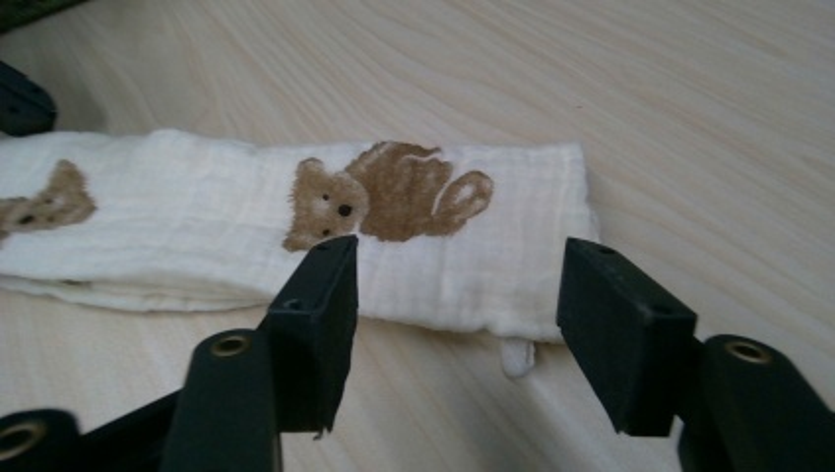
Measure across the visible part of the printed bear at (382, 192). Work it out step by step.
Physical size ≈ 7.7 cm
Edge pixels: (292, 200), (490, 183)
Apparent size = √((490 − 292)² + (200 − 183)²) = 199 px
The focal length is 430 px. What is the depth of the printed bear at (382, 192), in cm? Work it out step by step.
Distance from the camera = focal length × physical size / apparent size = 430 × 7.7 / 199 = 16.6 cm
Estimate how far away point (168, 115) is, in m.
0.221
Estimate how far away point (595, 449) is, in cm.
12.2
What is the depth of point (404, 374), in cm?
13.9
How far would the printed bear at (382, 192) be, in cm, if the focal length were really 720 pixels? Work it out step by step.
Distance from the camera = focal length × physical size / apparent size = 720 × 7.7 / 199 = 27.9 cm
